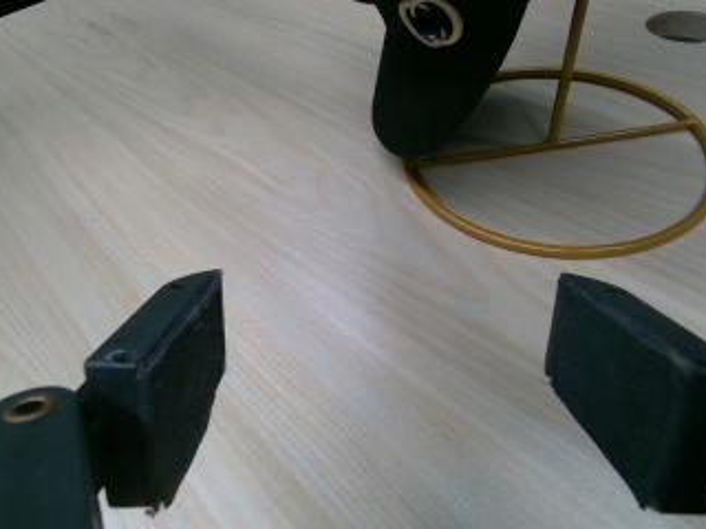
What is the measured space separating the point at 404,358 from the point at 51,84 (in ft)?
1.183

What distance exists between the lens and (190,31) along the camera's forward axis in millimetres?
402

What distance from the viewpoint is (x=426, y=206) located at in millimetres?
239

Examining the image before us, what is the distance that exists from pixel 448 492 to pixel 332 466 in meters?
0.039

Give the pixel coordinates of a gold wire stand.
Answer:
[576,166]

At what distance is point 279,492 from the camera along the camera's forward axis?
15.8 cm

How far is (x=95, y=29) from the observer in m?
0.428

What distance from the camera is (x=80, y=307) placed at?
8.60 inches

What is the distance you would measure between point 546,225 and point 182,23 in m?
0.366

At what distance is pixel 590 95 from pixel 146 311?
0.961ft

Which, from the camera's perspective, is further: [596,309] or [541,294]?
[541,294]

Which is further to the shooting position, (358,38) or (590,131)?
(358,38)

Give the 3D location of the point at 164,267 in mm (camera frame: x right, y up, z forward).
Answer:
(-91, -2, 229)

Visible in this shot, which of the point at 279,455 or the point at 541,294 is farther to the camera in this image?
the point at 541,294

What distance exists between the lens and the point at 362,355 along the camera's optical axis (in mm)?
189

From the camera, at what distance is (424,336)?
0.630 ft

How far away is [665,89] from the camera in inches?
11.22

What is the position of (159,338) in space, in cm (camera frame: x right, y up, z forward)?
(-2.9, -1.1, 7.1)
